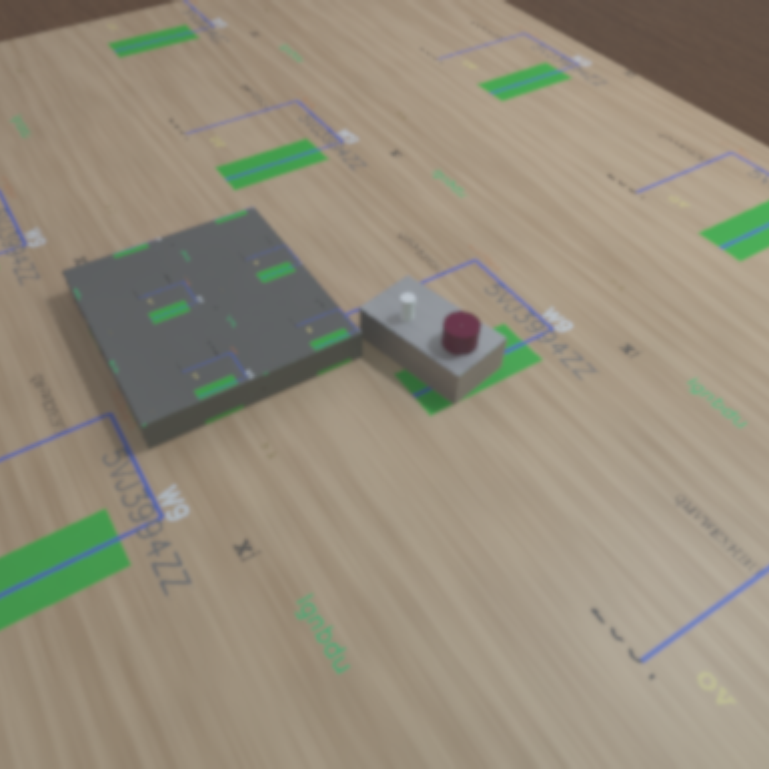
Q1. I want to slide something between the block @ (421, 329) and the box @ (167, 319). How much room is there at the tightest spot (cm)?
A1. 0.8

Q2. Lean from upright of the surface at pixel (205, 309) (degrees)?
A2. 90

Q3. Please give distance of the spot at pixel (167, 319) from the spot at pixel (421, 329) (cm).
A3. 14.7

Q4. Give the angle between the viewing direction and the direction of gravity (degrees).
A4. 41

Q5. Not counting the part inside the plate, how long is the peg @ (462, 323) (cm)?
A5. 1.4

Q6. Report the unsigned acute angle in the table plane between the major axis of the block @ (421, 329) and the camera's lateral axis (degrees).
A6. 44

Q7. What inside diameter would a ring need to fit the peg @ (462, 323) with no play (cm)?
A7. 2.1

